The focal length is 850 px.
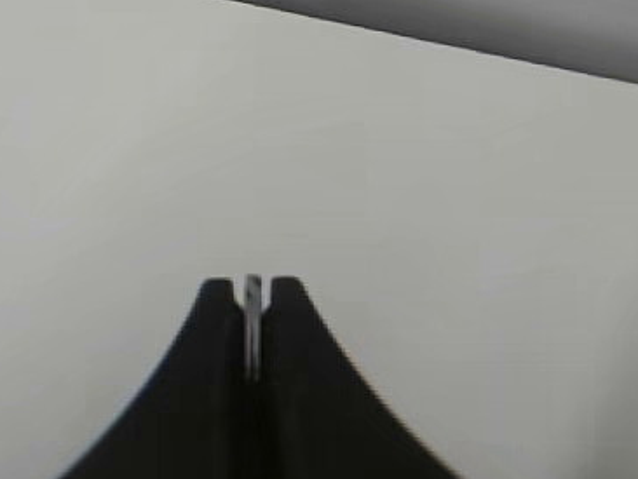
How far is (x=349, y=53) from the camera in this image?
0.356 m

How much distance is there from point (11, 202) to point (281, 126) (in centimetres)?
12.6

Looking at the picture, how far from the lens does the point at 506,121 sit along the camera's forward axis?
32.6cm

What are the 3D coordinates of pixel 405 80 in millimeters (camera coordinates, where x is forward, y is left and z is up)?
(344, -35, 64)

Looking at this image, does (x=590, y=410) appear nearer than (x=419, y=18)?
Yes

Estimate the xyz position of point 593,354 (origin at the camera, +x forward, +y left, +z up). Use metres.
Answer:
(0.285, -0.087, -0.036)

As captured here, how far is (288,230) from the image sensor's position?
0.330m

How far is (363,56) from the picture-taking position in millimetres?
354

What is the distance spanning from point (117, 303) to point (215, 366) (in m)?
0.252

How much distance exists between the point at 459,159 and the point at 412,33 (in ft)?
0.348

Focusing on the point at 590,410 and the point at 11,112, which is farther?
the point at 11,112

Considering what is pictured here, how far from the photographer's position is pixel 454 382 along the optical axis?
11.49 inches

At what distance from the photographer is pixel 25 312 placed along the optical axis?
0.346 meters

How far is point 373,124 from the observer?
1.114 ft

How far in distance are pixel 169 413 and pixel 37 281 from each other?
11.18 inches

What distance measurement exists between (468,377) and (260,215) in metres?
0.100

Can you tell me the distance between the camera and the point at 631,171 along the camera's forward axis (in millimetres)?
307

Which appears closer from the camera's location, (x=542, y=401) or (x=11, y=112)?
(x=542, y=401)

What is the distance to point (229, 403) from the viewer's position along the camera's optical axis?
8.8 centimetres

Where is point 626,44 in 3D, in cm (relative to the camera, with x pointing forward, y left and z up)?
(34.5, -12.2, 7.8)

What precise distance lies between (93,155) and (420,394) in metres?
0.176
